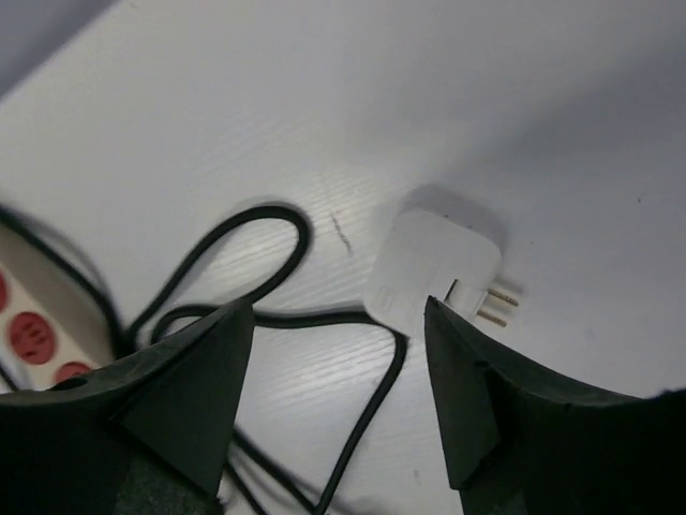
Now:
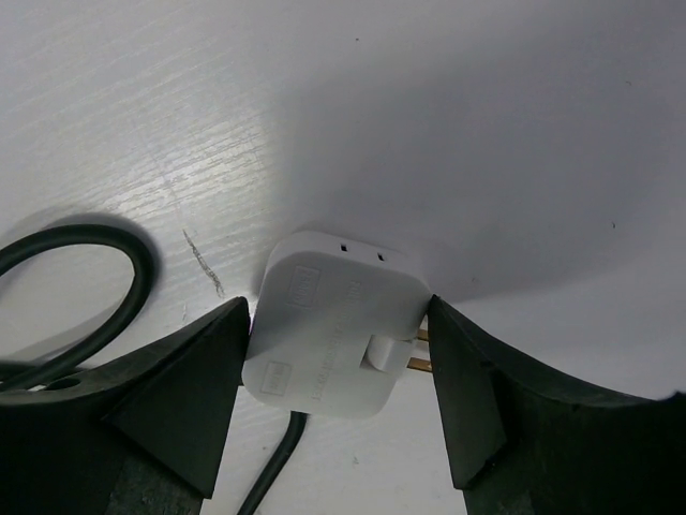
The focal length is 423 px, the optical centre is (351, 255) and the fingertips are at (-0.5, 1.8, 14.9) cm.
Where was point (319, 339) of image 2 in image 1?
[418, 277]
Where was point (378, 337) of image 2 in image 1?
[460, 282]
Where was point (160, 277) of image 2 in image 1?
[312, 242]
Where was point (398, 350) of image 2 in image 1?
[472, 297]
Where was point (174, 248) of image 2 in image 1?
[323, 222]
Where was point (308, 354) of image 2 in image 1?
[409, 285]
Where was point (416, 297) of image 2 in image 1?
[491, 258]
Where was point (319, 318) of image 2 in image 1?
[419, 261]
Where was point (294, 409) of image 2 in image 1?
[397, 329]
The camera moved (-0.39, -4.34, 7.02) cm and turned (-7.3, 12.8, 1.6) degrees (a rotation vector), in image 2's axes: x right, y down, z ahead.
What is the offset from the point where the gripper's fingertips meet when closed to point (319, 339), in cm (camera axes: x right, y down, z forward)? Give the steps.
Match in image 1: (418, 277)
Lens distortion: small
Corrected for the turn = (418, 277) rotated by (7.3, -12.8, -1.6) degrees = (323, 222)
Disparity in y = 222 - 339 = -117 px
Pixels from centre = 222 - 255 = -33 px
Depth = (focal length * move down - pixels from centre * move ahead) / disparity = (423 * (-4.34) - (-33) * 7.02) / (-117) = (-1835.82 - (-231.66)) / (-117) = -1604.16 / (-117) = 13.7 cm
Right of the camera = (x - centre x) * depth / focal length = (319 - 351) * 13.7 / 423 = -1.0 cm
Down from the camera = (y - centre y) * depth / focal length = (339 - 255) * 13.7 / 423 = 2.7 cm
Offset = (right, down, depth) - fingertips = (-1.0, 2.7, 13.7) - (-0.5, 1.8, 14.9) = (-0.5, 0.9, -1.2) cm
Between the fingers? yes
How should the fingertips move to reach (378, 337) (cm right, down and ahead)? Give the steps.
Match in image 1: (460, 282)
Lens distortion: small
Corrected for the turn = (460, 282) rotated by (7.3, -12.8, -1.6) degrees = (363, 226)
Disparity in y = 226 - 337 = -111 px
Pixels from centre = 226 - 255 = -29 px
Depth = (focal length * move down - pixels from centre * move ahead) / disparity = (423 * (-4.34) - (-29) * 7.02) / (-111) = (-1835.82 - (-203.58)) / (-111) = -1632.24 / (-111) = 14.7 cm
Right of the camera = (x - centre x) * depth / focal length = (378 - 351) * 14.7 / 423 = 0.9 cm
Down from the camera = (y - centre y) * depth / focal length = (337 - 255) * 14.7 / 423 = 2.8 cm
Offset = (right, down, depth) - fingertips = (0.9, 2.8, 14.7) - (-0.5, 1.8, 14.9) = (1.4, 1.0, -0.2) cm
Between the fingers? yes
